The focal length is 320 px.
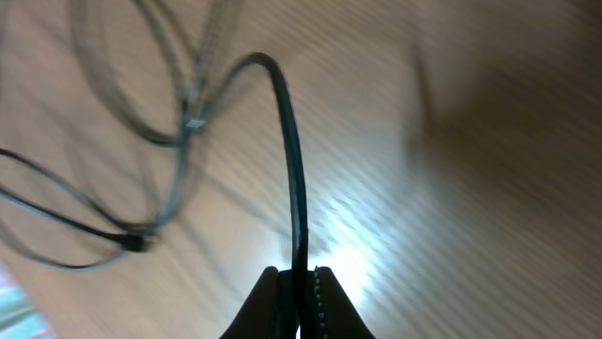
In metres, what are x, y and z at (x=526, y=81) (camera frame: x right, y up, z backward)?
(0.103, 0.040, -0.146)

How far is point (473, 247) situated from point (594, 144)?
6.8cm

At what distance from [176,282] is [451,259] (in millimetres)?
194

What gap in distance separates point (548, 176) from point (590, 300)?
5.9 cm

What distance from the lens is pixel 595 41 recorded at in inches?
5.32

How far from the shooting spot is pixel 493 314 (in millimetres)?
161

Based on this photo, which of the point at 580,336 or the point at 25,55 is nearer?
the point at 580,336

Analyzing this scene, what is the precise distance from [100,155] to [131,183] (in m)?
0.040

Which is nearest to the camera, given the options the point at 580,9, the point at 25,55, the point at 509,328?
the point at 580,9

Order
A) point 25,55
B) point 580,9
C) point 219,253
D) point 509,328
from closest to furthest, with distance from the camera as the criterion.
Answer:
point 580,9
point 509,328
point 219,253
point 25,55

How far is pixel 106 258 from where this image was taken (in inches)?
10.81

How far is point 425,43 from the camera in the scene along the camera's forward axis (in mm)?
160

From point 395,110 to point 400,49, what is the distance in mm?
31

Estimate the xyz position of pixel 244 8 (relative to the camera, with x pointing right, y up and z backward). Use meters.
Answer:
(-0.035, 0.099, -0.197)

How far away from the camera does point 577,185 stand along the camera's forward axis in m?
0.142

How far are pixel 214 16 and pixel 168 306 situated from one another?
217 mm

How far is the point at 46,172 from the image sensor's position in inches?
11.61

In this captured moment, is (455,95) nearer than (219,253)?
Yes

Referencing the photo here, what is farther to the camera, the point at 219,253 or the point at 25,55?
the point at 25,55

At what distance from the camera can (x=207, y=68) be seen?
0.213 metres

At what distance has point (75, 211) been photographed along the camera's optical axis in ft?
0.932

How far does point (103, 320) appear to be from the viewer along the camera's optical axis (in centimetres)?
28.6

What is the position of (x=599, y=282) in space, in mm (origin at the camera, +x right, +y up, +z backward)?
(134, -50, -143)
